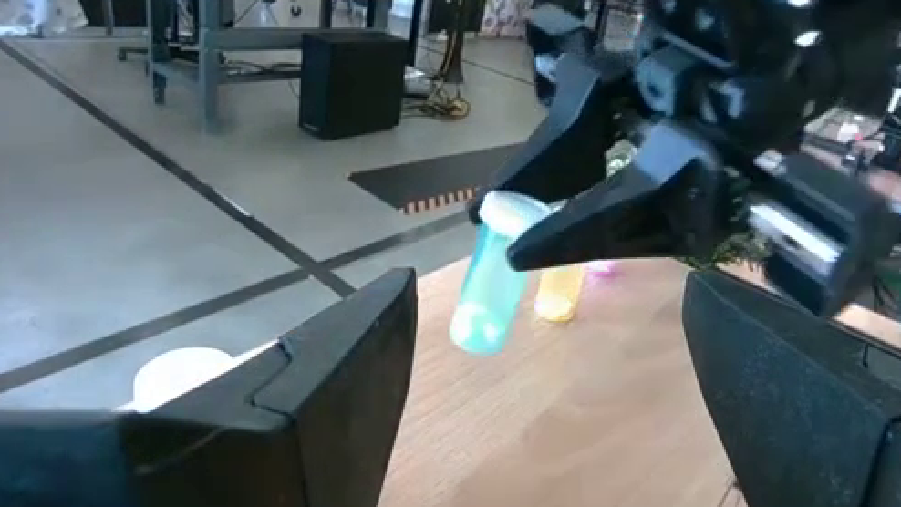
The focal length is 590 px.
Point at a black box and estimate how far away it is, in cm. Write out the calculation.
Position in the image: (352, 57)
Edge pixels: (352, 30), (352, 135)
Size in the image = 135 - 30 = 105 px
Physical size ≈ 59.2 cm
Distance from the camera = focal length × physical size / size in the image = 590 × 59.2 / 105 = 332.6 cm
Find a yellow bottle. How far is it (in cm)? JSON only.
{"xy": [560, 289], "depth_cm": 33.4}
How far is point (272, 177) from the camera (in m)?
2.738
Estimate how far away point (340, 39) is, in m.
3.200
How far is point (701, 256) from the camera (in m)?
0.237
